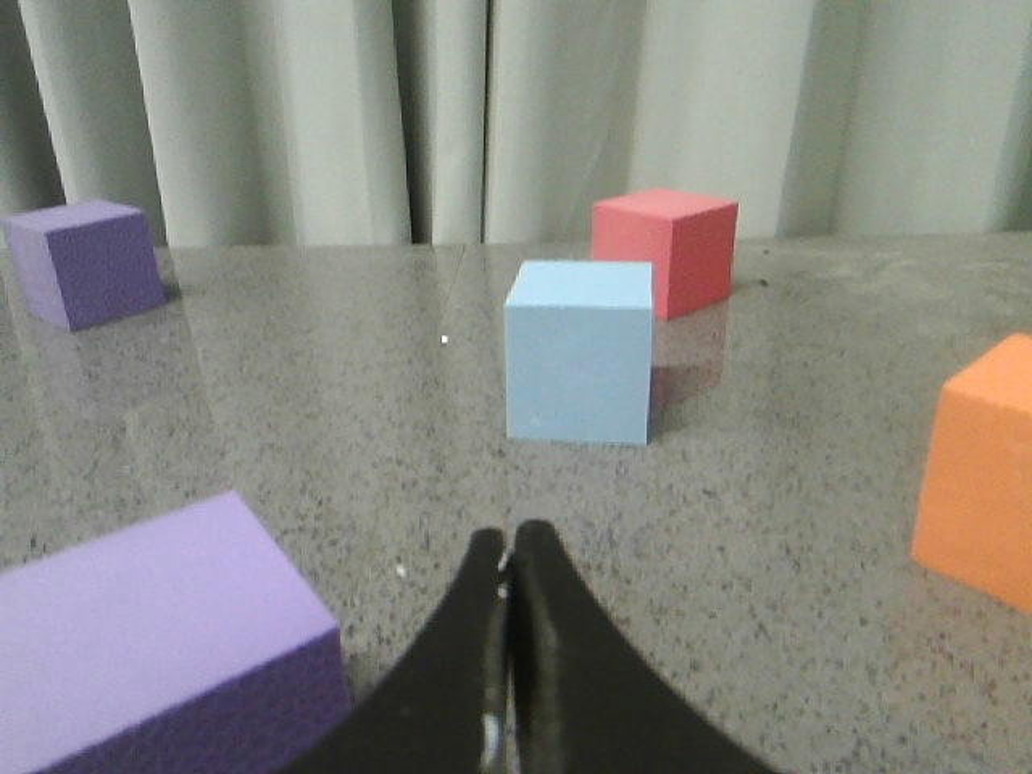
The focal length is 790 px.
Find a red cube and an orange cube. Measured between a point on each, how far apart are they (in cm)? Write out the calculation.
Red cube: at (665, 250), depth ≈ 45.0 cm
Orange cube: at (981, 468), depth ≈ 23.4 cm
Offset in the image plane ≈ 10.8 cm
Depth offset = 45.0 - 23.4 = 21.6 cm
Straight-line distance = √(offset in the image plane² + depth offset²) = √(10.8² + 21.6²) = 24.1 cm
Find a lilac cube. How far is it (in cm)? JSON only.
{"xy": [153, 645], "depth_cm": 15.0}
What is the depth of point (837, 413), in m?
0.352
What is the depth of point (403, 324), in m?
0.467
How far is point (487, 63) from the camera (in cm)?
58.0
